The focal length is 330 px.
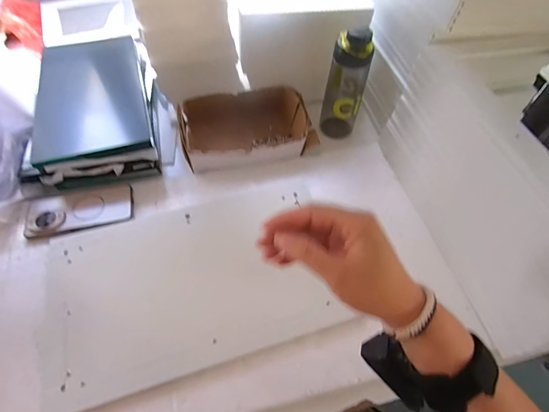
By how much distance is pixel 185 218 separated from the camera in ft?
1.829

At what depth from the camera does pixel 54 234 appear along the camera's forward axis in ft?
1.751

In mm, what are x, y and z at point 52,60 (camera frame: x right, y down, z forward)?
(-467, -306, 697)

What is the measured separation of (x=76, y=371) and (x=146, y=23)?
22.26 inches

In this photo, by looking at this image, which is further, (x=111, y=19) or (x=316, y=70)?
(x=111, y=19)

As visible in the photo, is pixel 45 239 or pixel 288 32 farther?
pixel 288 32

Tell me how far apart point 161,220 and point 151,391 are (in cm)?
25.4

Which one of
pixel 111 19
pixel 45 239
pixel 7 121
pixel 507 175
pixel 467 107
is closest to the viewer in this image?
pixel 507 175

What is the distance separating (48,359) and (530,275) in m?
0.613

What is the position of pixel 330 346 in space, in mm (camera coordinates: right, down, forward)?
(78, 194, 457)

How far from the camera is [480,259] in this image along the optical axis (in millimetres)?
483

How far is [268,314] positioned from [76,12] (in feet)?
3.549

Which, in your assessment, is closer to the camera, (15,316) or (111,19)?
(15,316)

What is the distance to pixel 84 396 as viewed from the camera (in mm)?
406

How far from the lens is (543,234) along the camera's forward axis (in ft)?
1.239

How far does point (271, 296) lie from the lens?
1.587ft

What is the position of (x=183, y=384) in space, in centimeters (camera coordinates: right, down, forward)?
(-11.6, 22.8, 42.4)

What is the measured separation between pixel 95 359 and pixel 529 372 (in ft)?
5.755

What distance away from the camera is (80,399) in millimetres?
404

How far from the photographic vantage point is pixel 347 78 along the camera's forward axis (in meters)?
0.685

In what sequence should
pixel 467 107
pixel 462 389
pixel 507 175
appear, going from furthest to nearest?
pixel 467 107 → pixel 507 175 → pixel 462 389

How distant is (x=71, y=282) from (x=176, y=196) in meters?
0.209

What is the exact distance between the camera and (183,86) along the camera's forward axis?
0.688 metres
